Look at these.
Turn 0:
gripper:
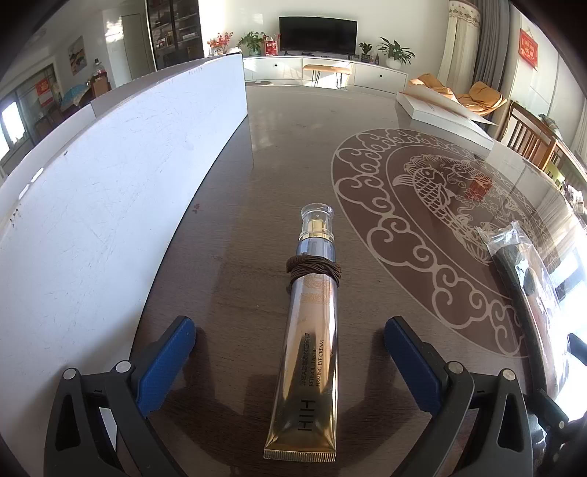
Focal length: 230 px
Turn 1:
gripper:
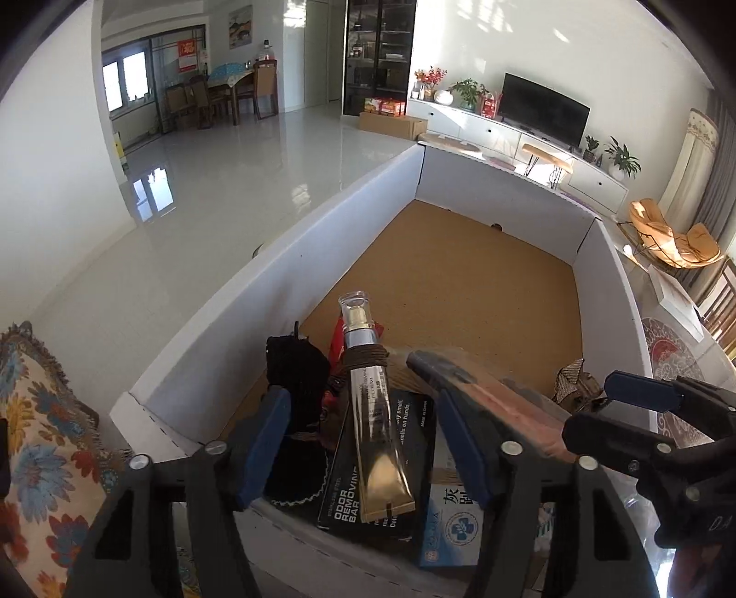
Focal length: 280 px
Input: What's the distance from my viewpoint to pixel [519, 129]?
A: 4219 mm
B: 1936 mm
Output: B: 1936 mm
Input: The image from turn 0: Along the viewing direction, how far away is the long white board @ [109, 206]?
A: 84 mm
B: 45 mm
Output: A: 84 mm
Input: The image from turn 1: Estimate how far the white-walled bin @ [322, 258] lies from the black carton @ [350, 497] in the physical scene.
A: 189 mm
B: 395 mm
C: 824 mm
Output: A: 189 mm
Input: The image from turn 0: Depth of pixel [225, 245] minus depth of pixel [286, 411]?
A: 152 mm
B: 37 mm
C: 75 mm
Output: C: 75 mm
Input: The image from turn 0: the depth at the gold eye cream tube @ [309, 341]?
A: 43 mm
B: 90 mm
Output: B: 90 mm
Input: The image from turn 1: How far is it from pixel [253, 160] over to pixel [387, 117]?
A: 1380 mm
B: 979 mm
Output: A: 1380 mm
